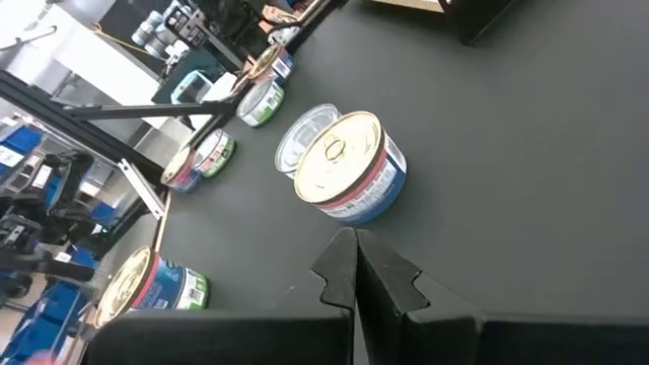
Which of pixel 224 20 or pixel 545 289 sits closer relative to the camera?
pixel 545 289

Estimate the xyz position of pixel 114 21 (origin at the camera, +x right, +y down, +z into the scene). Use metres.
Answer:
(-2.353, -1.775, 3.573)

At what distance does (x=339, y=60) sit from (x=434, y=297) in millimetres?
460

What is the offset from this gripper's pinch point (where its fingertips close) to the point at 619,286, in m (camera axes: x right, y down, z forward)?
(0.110, 0.024, 0.027)

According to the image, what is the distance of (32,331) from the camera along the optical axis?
2.355 metres

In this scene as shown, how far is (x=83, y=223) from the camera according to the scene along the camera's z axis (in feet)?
2.444

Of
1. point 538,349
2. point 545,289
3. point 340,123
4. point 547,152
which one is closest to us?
point 538,349

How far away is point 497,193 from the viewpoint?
19.7 cm

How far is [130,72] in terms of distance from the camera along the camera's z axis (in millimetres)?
4185

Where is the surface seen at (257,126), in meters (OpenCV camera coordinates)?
(-0.119, -0.096, 0.550)

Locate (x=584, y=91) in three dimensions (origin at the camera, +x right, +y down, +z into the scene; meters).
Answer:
(0.153, -0.055, 0.195)

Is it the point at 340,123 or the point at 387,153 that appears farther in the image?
the point at 340,123

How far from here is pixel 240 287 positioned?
1.069 ft

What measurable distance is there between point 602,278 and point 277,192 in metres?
0.302

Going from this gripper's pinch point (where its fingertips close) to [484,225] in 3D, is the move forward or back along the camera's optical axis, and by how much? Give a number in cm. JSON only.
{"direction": "forward", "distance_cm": 8.1}

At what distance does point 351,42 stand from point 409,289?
18.89 inches

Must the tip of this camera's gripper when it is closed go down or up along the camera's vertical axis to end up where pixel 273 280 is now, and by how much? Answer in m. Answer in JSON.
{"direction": "down", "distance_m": 0.069}

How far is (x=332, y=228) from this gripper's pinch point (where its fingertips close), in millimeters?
173

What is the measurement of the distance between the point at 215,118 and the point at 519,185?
2.125ft

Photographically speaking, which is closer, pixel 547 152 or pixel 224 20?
pixel 547 152

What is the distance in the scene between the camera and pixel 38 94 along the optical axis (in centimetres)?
59.3

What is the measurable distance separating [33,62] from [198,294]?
206.74 inches

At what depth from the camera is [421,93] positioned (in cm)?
30.3

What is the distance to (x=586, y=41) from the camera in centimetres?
21.3

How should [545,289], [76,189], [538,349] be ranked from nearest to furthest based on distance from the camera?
[538,349], [545,289], [76,189]

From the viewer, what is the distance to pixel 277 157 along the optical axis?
1.158 feet

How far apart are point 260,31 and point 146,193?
1.290ft
